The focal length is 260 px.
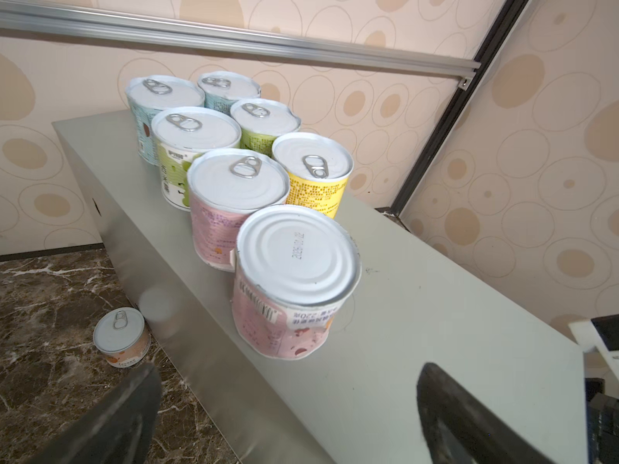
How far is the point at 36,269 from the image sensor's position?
0.499 meters

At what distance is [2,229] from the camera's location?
0.488 metres

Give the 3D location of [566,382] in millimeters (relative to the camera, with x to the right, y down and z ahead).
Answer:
(192, 105, 212)

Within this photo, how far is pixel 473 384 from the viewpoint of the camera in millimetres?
191

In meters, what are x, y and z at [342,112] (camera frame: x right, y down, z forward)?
(0.078, -0.277, 0.656)

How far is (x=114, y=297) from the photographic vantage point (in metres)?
0.506

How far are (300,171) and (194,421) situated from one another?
429mm

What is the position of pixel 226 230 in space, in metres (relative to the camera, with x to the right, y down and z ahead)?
(-0.058, -0.001, 0.176)

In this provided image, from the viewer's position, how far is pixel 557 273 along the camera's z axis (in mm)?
642

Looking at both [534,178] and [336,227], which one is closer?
[336,227]

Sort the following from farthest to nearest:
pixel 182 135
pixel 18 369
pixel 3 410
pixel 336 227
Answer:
pixel 18 369 → pixel 3 410 → pixel 182 135 → pixel 336 227

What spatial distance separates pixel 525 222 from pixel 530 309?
0.202 metres

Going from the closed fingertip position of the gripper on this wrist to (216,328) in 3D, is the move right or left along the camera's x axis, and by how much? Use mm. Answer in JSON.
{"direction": "left", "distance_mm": 59}

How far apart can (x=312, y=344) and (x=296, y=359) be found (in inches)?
0.62

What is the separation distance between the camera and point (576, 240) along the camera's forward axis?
60.8 centimetres

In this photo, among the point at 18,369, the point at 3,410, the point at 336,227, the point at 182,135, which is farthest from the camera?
the point at 18,369

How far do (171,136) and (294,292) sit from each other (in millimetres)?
164

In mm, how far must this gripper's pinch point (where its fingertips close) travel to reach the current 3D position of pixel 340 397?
86

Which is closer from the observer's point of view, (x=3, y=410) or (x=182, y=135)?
(x=182, y=135)

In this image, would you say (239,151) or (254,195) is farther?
(239,151)

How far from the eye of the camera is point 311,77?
1.850 ft

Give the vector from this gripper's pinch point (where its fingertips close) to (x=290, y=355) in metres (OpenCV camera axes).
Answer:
(-0.004, 0.023, 0.072)

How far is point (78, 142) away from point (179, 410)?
40.1cm

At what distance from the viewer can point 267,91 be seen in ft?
1.781

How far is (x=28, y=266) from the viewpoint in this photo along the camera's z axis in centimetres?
49.7

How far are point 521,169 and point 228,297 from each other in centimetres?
77.4

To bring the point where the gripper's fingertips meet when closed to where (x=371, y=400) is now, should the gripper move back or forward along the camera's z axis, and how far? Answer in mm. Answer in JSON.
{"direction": "forward", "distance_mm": 72}
